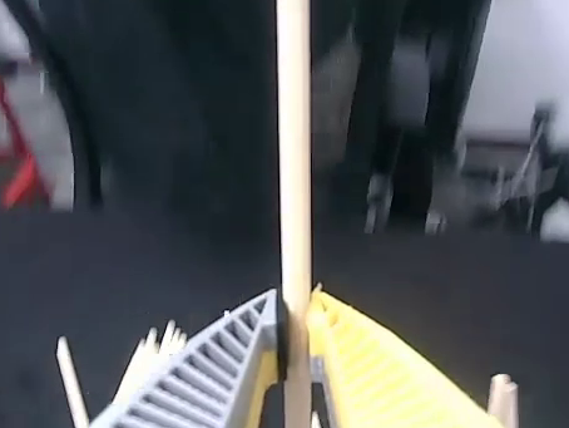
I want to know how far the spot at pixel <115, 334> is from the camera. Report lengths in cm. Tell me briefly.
Depth: 42.7 cm.

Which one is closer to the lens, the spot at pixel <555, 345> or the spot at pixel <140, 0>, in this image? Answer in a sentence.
The spot at pixel <555, 345> is closer to the camera.

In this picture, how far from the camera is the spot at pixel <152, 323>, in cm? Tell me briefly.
Depth: 43.5 cm.

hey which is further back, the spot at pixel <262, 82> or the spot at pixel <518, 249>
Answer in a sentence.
It would be the spot at pixel <262, 82>.

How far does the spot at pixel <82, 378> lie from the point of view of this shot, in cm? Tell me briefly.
40.0 cm.

